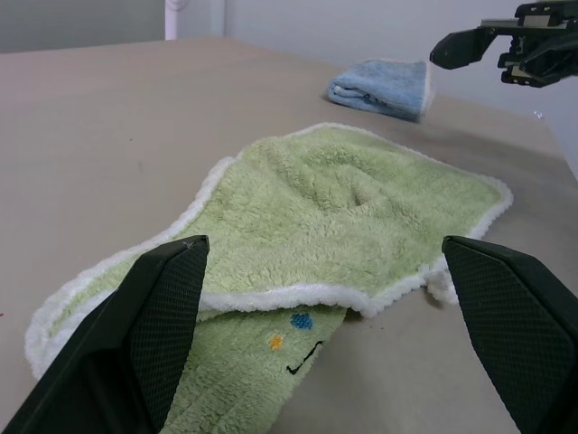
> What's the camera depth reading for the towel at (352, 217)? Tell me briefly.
Depth: 21.6 cm.
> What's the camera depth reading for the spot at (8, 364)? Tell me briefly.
Depth: 13.2 cm.
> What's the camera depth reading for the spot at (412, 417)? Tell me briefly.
Depth: 14.0 cm.
